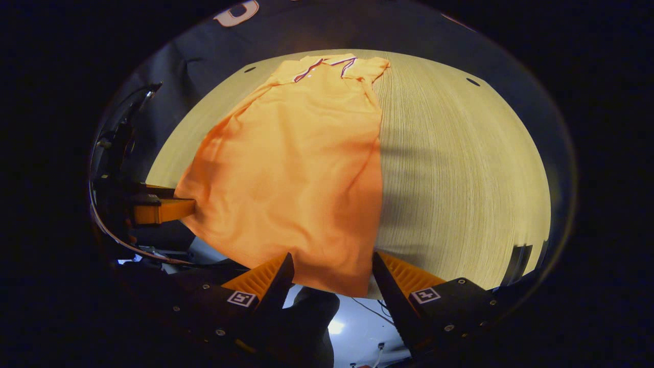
[request] Which of the two, the shirt at (296, 168) or the surface at (367, 258), is further from the camera?
[reply] the shirt at (296, 168)
[request] Which of the two, the surface at (303, 88) or the surface at (342, 287), is further from the camera?
[reply] the surface at (303, 88)
[request] Which of the two, the surface at (462, 148) or the surface at (323, 110), is further from the camera?
[reply] the surface at (323, 110)
[request] Which of the two, the surface at (449, 141) or the surface at (441, 99), is further from the camera?
[reply] the surface at (441, 99)
[request] In three-dimensional space, how far apart are the surface at (323, 110) and the shirt at (296, 168), in centimetres? Roughly is fine.
[reply] 11 centimetres
[request] Measure the straight-line distance from the surface at (462, 148) to the surface at (303, 88). I need it in centimetres. Roughly is fine.
[reply] 29 centimetres
